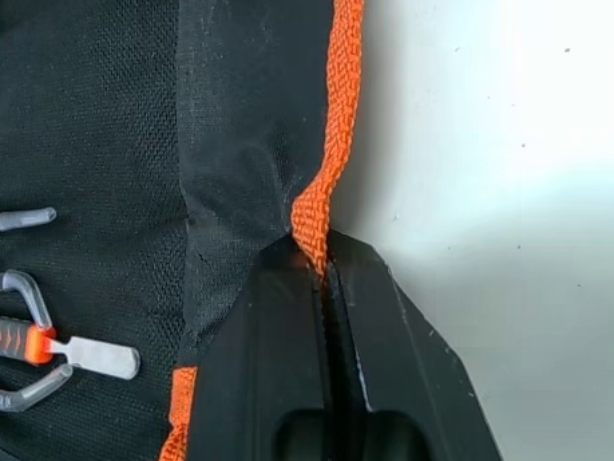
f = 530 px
depth of pixel (272, 247)

0.089 metres.

The tweezers @ (4, 221) or pixel (315, 275), which one's closer?

Pixel (315, 275).

From this vantage point, how far off is pixel (139, 448)?

0.118 metres.

What's the depth of pixel (232, 351) in this frame?

0.065 metres.

Say the depth of pixel (343, 164).

0.088 metres.

Depth to pixel (82, 67), please.

0.131 metres.

